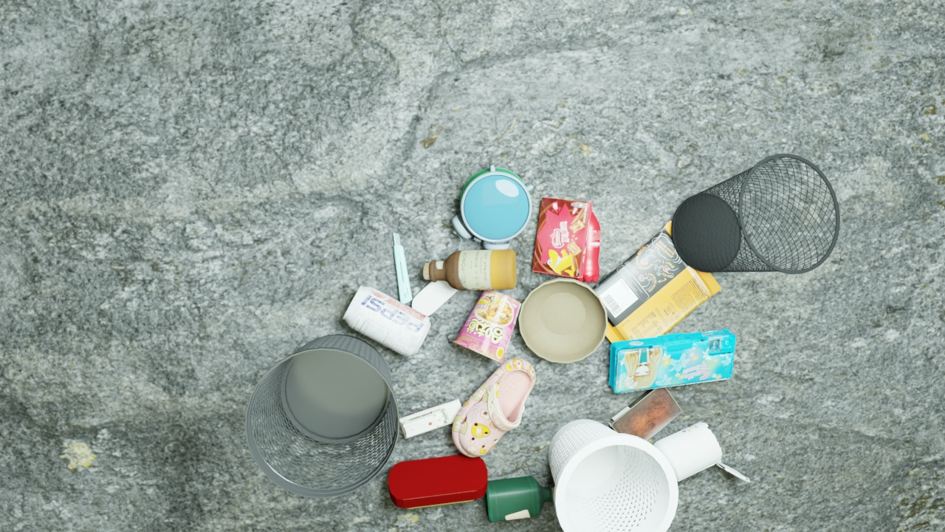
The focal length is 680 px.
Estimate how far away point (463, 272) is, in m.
1.12
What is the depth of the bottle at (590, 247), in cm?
119.9
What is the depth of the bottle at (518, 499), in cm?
120.8
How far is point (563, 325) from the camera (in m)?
1.16
